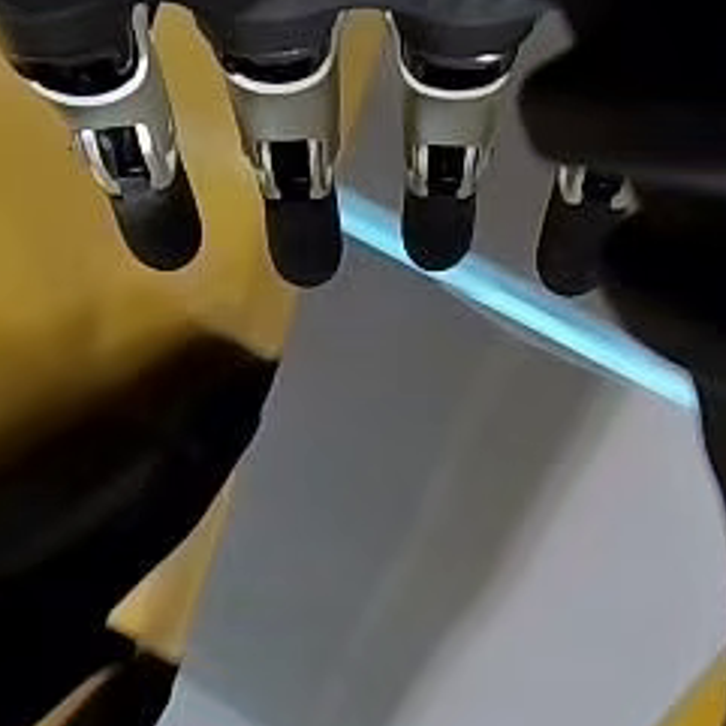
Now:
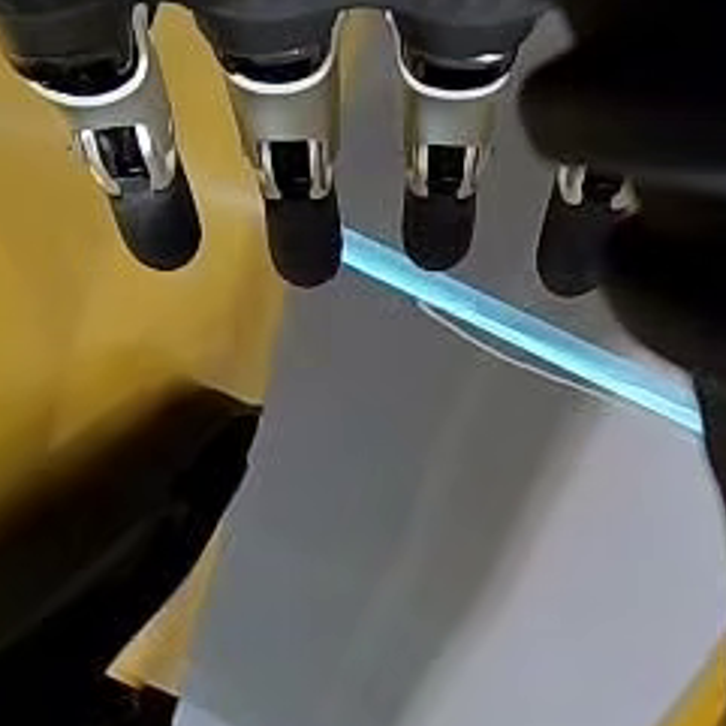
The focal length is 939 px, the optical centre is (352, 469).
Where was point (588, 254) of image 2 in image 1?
on the gripper
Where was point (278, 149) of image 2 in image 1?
on the gripper
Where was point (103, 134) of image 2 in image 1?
on the gripper
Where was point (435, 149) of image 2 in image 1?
on the gripper
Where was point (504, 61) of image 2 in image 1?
on the gripper
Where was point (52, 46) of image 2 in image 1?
on the gripper
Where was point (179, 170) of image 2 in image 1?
on the gripper
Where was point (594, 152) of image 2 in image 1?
on the gripper
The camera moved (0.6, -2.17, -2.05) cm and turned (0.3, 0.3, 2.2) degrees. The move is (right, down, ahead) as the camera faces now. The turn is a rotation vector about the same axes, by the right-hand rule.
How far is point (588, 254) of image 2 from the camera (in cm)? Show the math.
Same point in image 1: it moves with the camera, so can't triangulate
Depth ≈ 18.1 cm
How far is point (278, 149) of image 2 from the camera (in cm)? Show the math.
Same point in image 1: it moves with the camera, so can't triangulate
Depth ≈ 17.1 cm
